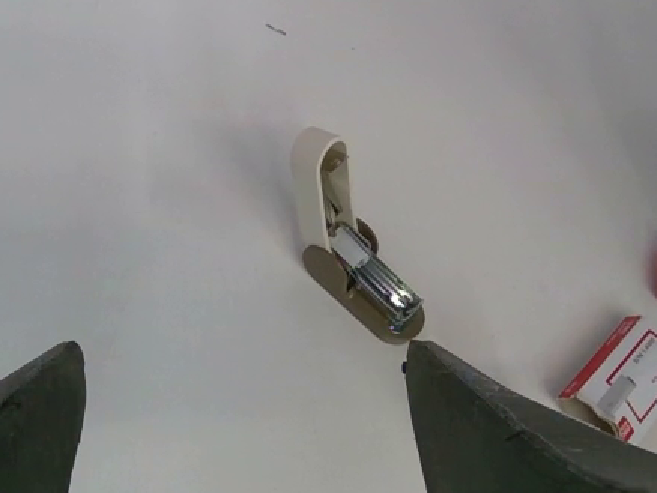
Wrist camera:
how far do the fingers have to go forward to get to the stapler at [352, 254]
About 4.6 in along the axis.
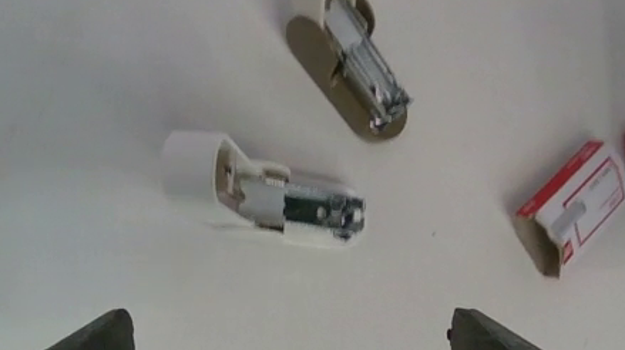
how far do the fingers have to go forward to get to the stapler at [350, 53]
About 5.3 in along the axis.
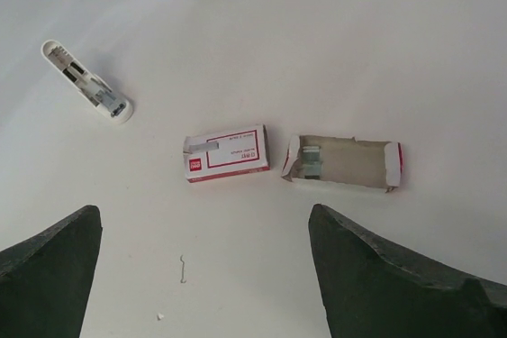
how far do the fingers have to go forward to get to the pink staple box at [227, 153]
About 4.8 in along the axis.
